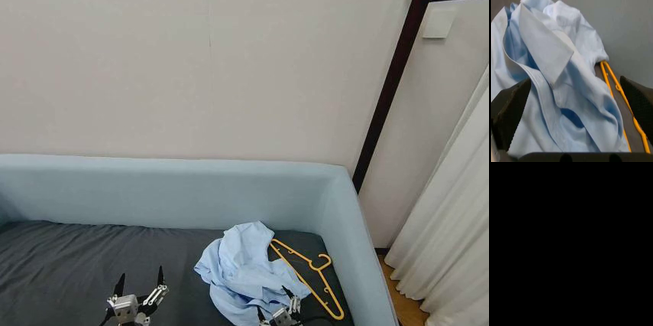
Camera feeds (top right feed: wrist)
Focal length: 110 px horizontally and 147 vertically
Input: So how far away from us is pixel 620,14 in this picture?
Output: 19.3 inches.
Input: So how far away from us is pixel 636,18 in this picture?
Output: 18.6 inches.
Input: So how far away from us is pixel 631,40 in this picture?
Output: 19.9 inches.
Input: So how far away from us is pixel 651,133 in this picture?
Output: 3.3 inches.
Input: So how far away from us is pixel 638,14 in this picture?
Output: 18.2 inches.
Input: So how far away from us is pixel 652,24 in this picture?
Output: 17.9 inches.
